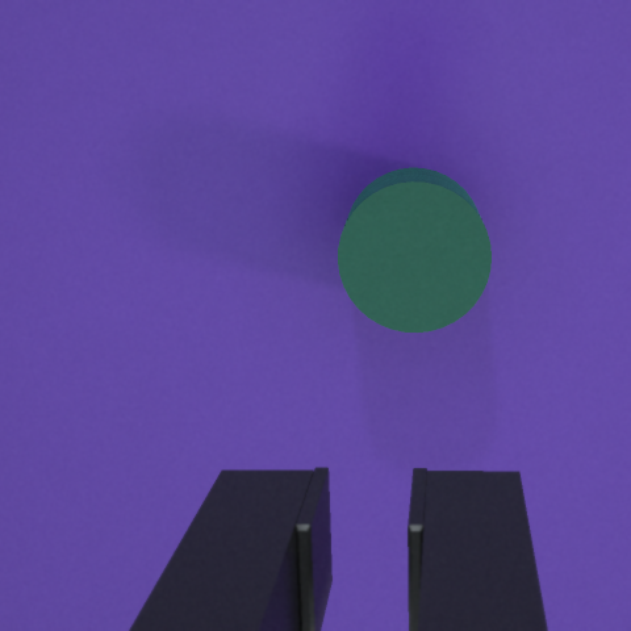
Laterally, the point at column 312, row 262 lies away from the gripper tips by 23 mm to the left.
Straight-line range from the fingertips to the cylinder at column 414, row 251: 90 mm.
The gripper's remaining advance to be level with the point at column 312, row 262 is 113 mm.
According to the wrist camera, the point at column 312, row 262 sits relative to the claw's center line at 13 mm up.
